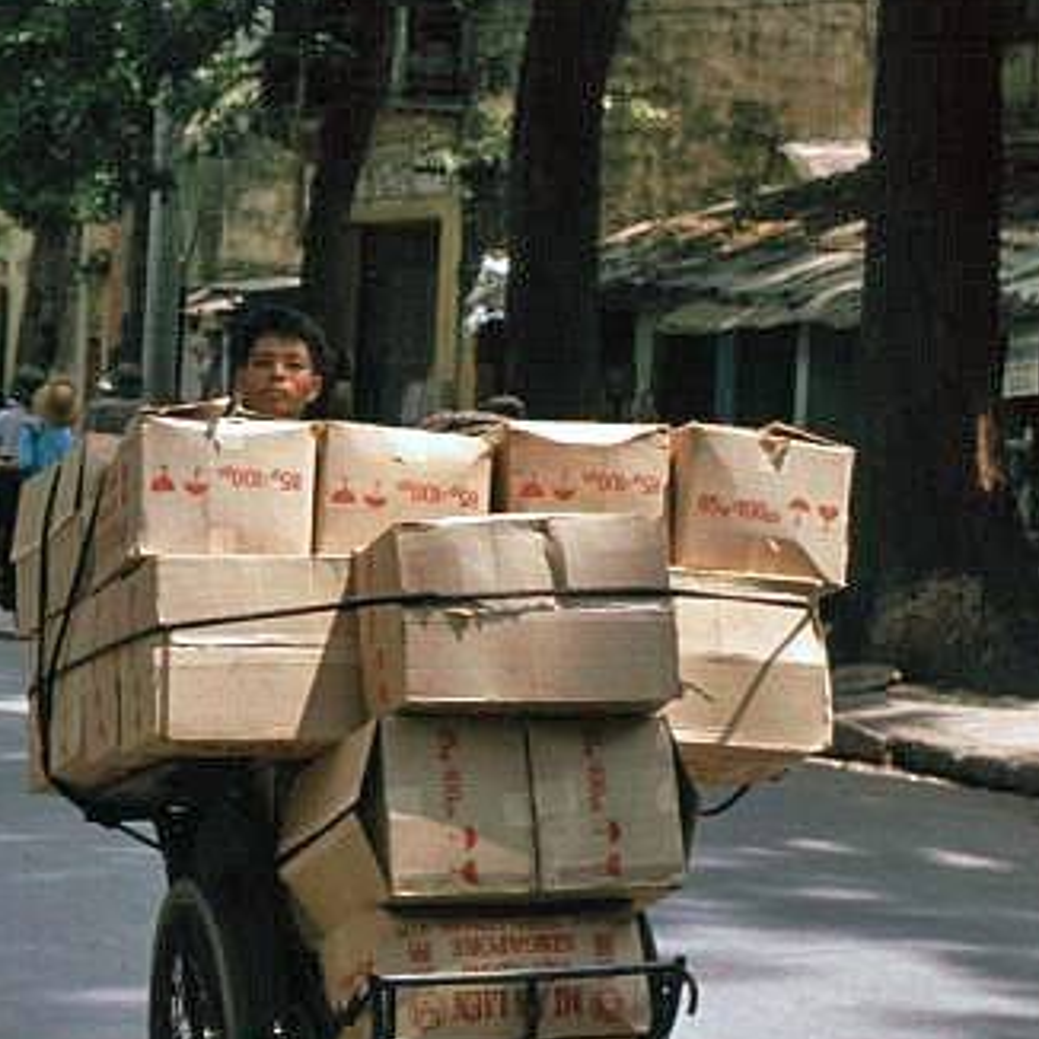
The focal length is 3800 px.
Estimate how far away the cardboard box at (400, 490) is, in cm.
694.1
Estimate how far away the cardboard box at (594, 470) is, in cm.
709.8
